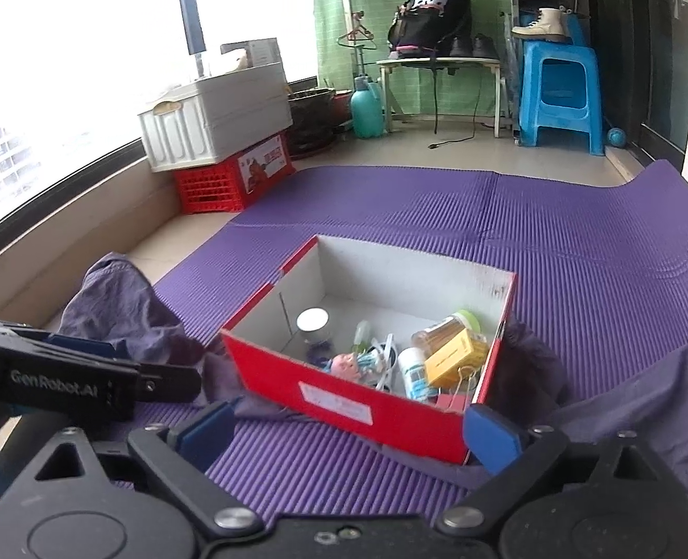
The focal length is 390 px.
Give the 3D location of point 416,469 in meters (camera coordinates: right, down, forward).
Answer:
(0.074, 0.194, 0.358)

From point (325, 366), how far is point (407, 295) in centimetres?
15.1

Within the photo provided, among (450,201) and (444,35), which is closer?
(450,201)

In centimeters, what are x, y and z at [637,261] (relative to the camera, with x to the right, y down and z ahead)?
(58.3, -5.1, 61.0)

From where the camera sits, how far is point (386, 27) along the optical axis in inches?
59.84

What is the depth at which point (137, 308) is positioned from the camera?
503 millimetres

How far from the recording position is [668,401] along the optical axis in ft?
0.896

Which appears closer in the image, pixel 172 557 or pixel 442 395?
pixel 172 557

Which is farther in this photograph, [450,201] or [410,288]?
[450,201]

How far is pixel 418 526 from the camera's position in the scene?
5.2 cm

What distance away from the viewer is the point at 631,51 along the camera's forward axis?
0.969m

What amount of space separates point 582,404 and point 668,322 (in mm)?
311

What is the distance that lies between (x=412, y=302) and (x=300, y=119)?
1084mm

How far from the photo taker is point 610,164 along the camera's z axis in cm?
113.3

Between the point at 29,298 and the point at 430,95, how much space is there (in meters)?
1.832

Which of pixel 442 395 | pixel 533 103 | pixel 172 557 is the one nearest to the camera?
pixel 172 557

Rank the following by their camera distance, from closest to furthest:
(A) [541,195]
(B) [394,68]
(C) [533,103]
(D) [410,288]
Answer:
(D) [410,288] < (A) [541,195] < (C) [533,103] < (B) [394,68]

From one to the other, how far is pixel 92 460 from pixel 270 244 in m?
0.780

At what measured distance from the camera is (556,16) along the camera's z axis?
1.014 metres

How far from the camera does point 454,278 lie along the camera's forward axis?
1.573 ft

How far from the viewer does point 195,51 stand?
3.768ft

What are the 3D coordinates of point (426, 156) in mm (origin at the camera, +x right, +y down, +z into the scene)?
(278, -426, 1266)

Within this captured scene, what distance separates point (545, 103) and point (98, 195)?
1.526m
